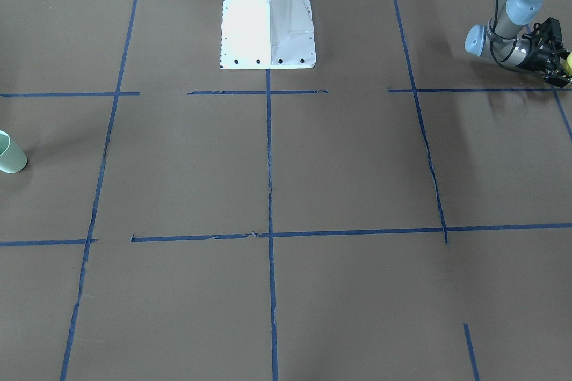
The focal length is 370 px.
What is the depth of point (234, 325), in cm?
75.7
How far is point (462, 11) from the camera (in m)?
1.16
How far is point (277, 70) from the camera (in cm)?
102.3
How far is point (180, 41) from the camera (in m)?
1.06
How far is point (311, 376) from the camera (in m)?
0.72
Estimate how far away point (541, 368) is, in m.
0.75
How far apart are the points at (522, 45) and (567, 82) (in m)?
0.16
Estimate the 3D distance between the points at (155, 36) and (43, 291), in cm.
72.7
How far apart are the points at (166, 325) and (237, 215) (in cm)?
27.1
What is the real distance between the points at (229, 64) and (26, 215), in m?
0.61
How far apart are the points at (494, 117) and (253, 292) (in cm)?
78.4
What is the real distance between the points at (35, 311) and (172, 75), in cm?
64.4
